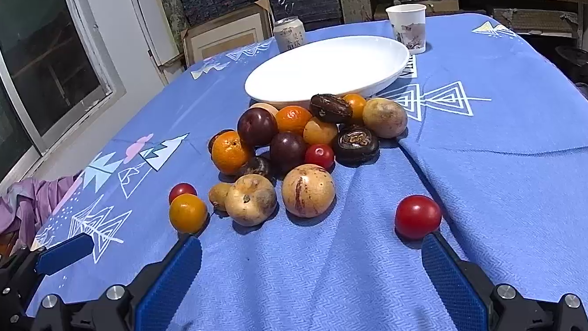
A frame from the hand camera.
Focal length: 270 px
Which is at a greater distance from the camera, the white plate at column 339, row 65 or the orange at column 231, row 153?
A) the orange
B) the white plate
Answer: B
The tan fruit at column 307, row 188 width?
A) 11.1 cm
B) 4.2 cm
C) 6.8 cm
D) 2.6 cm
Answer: B
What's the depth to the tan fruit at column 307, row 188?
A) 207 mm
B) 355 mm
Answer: A
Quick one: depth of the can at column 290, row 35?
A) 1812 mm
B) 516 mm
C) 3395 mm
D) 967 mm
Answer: B
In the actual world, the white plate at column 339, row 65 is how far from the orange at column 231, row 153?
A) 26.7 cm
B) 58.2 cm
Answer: A
